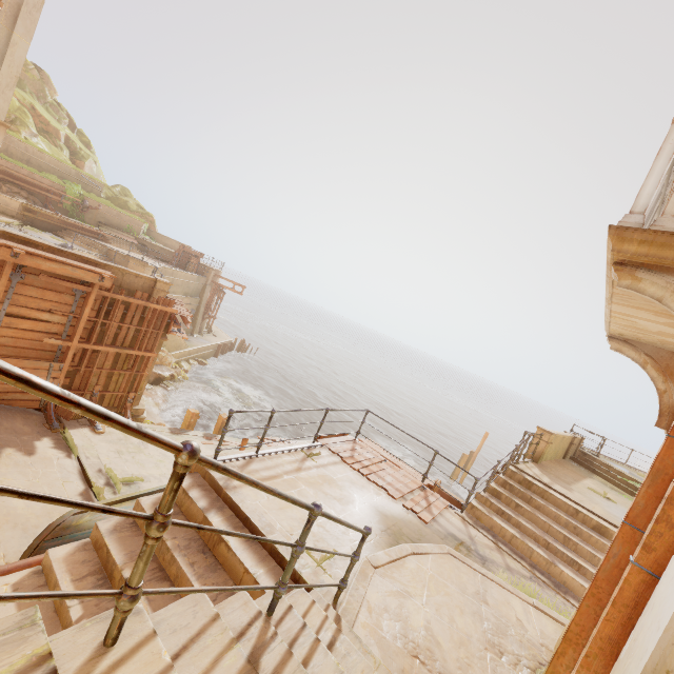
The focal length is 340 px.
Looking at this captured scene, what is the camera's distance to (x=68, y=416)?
35.4ft

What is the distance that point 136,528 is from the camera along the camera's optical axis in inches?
190

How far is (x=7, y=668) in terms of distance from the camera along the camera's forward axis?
116cm

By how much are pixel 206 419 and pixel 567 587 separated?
67.9 ft

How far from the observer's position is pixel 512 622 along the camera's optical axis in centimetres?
487

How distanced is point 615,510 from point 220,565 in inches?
440

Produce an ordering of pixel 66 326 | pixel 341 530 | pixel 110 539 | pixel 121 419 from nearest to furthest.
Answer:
pixel 121 419 < pixel 110 539 < pixel 341 530 < pixel 66 326

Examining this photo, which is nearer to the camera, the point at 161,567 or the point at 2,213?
the point at 161,567

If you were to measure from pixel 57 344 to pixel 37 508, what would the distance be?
17.4ft

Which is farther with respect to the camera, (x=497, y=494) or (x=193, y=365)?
(x=193, y=365)

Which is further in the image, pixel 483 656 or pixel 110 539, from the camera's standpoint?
pixel 110 539

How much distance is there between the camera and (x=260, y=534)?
4.79m

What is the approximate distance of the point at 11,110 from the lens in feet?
79.5

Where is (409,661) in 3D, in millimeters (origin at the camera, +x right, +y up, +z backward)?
(769, -3465, -3594)

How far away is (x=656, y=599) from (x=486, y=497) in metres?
6.84

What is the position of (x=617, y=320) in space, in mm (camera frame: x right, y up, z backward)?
(3396, 198, -4078)

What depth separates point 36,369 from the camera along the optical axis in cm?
1027

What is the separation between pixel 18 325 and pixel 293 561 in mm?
11583

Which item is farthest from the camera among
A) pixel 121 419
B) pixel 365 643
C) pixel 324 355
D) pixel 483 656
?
pixel 324 355

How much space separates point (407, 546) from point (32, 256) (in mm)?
11521

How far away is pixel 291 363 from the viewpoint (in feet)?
174

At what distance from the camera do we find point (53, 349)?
10.6 metres

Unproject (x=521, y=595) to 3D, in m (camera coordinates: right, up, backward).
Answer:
(3.06, -4.28, -5.58)
